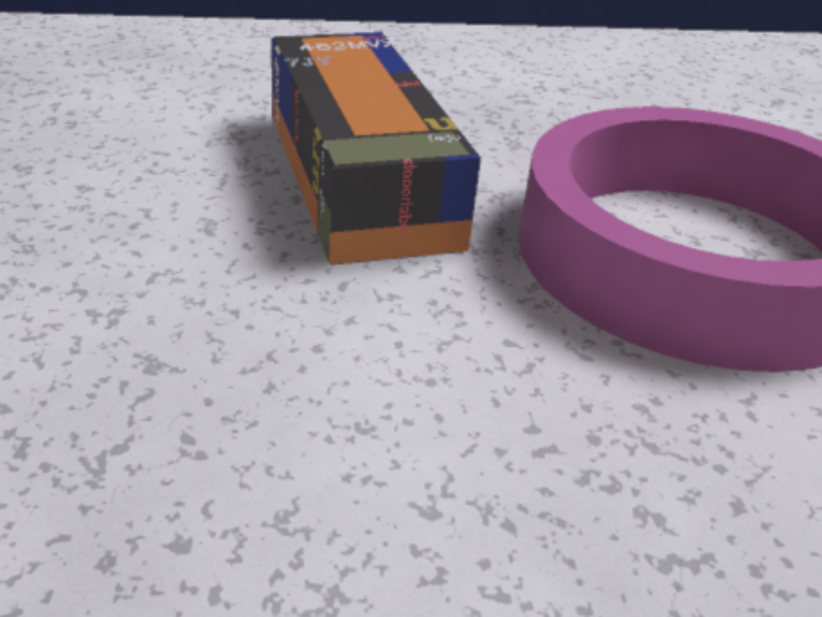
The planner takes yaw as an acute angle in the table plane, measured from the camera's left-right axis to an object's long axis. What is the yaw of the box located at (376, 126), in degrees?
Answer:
73
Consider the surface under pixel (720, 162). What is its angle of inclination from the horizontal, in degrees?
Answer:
90
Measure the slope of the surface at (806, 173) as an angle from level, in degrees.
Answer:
90
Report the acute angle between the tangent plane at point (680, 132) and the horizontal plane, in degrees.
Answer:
90
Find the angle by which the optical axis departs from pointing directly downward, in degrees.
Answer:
54
